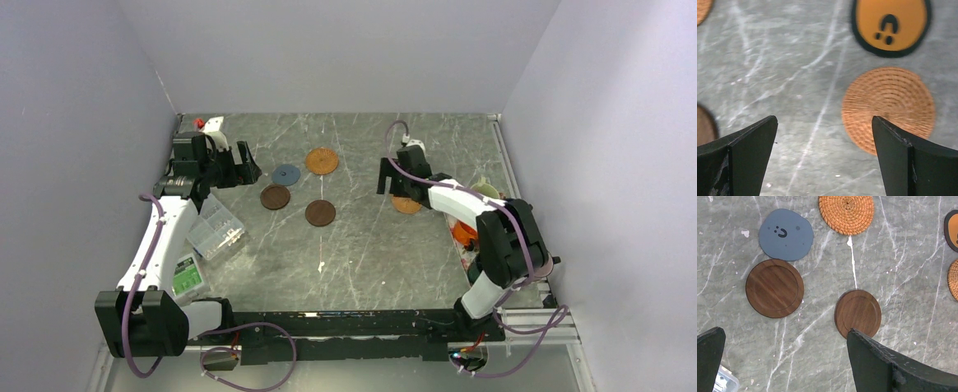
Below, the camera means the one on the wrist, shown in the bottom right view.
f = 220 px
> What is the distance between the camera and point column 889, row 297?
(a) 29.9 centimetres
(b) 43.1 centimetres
(b)
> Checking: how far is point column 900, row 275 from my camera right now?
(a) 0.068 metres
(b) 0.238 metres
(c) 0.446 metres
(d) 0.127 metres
(c)
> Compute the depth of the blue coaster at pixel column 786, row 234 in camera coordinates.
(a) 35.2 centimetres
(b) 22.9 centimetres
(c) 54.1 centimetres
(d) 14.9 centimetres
(a)
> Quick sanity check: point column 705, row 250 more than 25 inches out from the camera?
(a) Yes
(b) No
(b)
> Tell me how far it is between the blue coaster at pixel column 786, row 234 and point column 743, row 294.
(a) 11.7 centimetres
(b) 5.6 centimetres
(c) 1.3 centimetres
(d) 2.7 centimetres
(a)
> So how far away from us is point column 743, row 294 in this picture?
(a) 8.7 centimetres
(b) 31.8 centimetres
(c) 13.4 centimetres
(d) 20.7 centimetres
(b)
